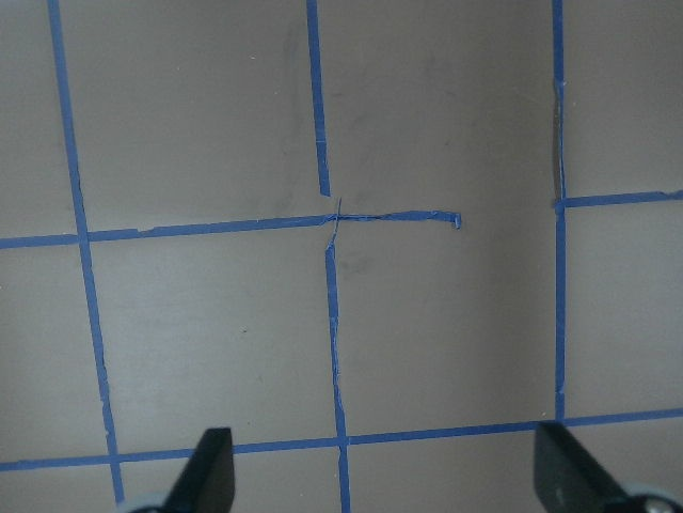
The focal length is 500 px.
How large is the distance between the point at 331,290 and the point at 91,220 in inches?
9.81

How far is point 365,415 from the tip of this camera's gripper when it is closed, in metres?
0.387

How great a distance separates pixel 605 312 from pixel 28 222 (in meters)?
0.598

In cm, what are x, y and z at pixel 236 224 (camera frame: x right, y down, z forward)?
(-10.7, -3.3, 49.8)

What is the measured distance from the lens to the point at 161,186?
0.490 m

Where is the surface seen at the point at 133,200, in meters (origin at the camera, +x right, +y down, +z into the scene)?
(-0.207, -0.057, 0.491)

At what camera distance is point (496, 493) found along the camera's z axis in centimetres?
54.9

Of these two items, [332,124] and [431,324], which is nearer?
[332,124]

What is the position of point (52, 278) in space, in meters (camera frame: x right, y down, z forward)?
(-0.293, 0.020, 0.500)

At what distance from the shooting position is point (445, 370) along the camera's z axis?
527mm

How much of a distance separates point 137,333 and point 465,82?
416 millimetres

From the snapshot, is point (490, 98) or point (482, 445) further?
point (482, 445)

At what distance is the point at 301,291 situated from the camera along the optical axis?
510 mm

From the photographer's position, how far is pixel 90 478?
532mm

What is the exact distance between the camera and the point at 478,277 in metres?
0.513

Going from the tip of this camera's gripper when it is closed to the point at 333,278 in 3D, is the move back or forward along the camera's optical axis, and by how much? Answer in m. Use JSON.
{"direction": "forward", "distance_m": 0.348}

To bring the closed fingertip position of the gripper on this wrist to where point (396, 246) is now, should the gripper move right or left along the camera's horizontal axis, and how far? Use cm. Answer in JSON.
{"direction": "right", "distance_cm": 4.2}

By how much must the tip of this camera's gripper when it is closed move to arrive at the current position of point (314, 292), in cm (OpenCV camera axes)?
(-4.2, -2.3, 35.0)

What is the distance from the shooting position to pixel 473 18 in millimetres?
475

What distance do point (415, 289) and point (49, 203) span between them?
0.376 meters

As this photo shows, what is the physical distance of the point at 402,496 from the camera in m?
0.547

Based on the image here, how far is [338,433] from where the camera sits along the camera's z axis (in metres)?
0.533

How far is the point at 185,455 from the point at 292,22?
45.6 centimetres

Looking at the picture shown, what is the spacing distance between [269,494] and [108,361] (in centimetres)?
22.4
